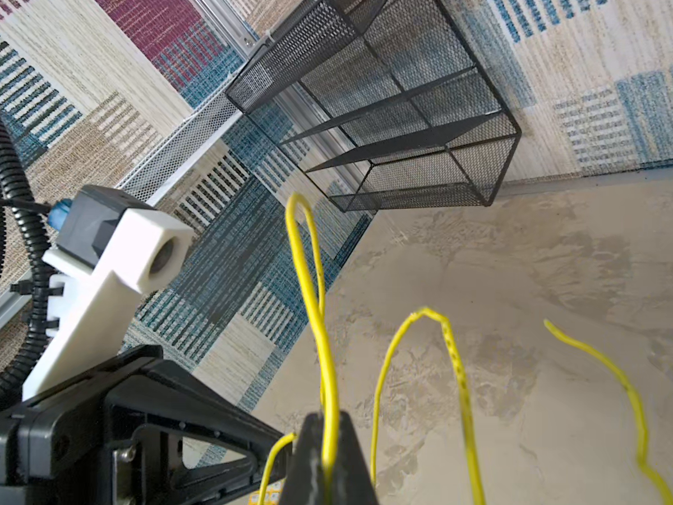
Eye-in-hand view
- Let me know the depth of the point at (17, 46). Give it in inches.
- 20.8 inches
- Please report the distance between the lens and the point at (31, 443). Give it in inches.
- 5.3 inches
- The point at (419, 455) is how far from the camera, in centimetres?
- 42.3 centimetres
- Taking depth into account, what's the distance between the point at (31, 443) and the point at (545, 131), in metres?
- 0.588 metres
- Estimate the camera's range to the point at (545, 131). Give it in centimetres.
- 51.5 centimetres
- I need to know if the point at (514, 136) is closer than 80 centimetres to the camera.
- Yep
